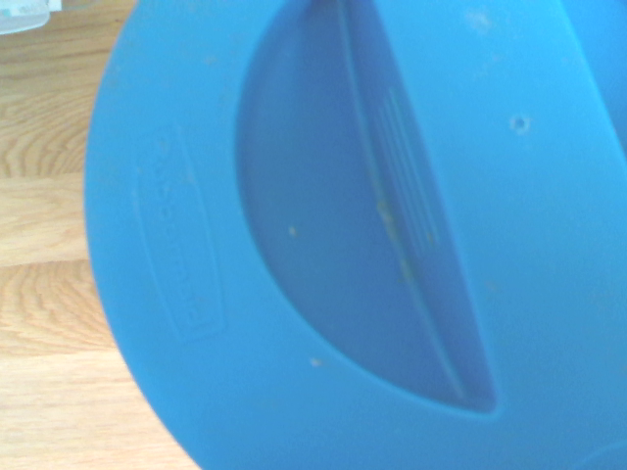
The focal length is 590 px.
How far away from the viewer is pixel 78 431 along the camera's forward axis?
0.312 meters

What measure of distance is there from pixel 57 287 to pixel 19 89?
119 mm

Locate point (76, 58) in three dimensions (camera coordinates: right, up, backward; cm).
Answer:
(-14.0, 10.1, -35.3)

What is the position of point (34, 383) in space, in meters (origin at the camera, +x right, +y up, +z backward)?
(-0.148, -0.081, -0.316)

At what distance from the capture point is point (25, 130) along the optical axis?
344 millimetres

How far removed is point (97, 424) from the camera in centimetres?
31.3

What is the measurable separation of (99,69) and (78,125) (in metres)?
0.037

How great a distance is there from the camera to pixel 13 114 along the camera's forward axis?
0.345 m

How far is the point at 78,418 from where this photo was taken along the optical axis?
31.3 cm

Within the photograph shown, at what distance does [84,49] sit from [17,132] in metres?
0.063

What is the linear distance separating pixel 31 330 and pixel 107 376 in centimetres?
4.8

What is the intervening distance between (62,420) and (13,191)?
0.129 metres

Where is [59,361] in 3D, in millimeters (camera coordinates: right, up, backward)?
(-136, -70, -319)

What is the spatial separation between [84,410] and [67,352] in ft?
0.105

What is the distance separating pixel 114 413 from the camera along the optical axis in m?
0.314

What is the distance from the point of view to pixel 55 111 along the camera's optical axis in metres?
0.346

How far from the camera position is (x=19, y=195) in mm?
336

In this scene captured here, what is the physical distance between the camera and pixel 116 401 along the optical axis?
1.035ft
